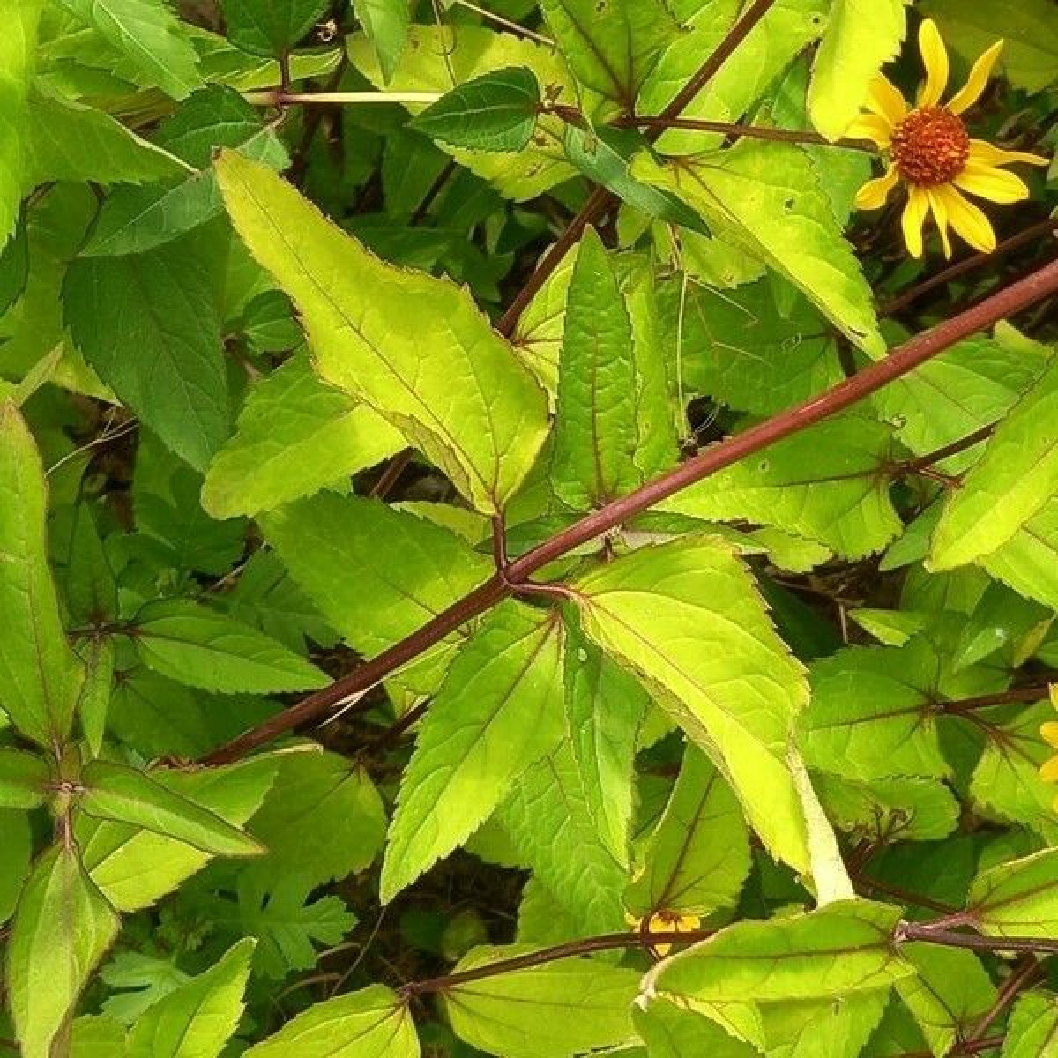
Which object, point (766,789) or the orange-brown flower disc at (930,147), has more distance to the camera? -> The orange-brown flower disc at (930,147), I'd say.
Which object, point (325,258) or the dark green leaf at (485,111), has more distance to the camera? -> The dark green leaf at (485,111), I'd say.
Which object, point (873,796) or point (626,96), has more distance to the camera? -> Point (873,796), I'd say.
Quick one: depth of the reddish-brown stem at (556,954)? -> The depth is 46.5 cm.
